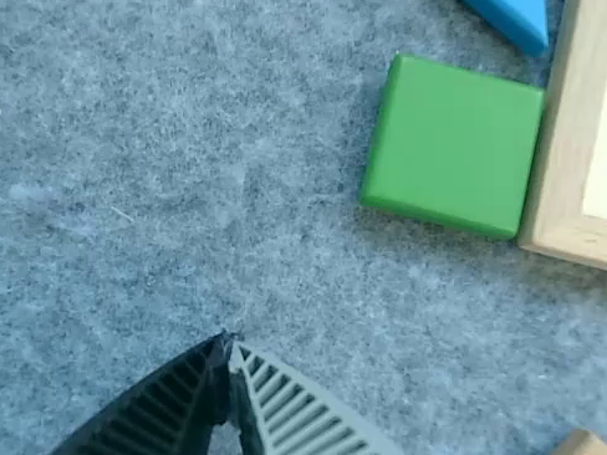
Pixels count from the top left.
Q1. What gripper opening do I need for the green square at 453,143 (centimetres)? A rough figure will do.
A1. 4cm

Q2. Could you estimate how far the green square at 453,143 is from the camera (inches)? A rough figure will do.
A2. 5in

